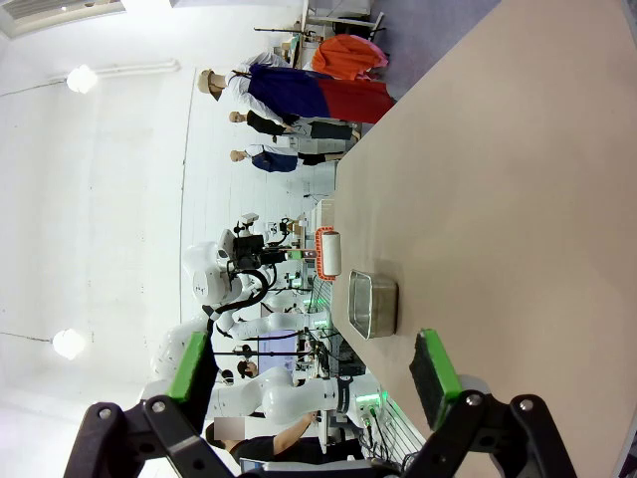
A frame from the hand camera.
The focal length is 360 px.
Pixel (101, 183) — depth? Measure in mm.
Approx. 4061 mm
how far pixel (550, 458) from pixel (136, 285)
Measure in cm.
Approx. 474 cm
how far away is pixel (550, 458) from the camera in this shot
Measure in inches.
Approx. 3 in
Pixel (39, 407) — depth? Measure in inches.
Approx. 126 in
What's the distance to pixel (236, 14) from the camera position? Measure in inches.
Approx. 144 in
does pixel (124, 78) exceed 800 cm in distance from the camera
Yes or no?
No
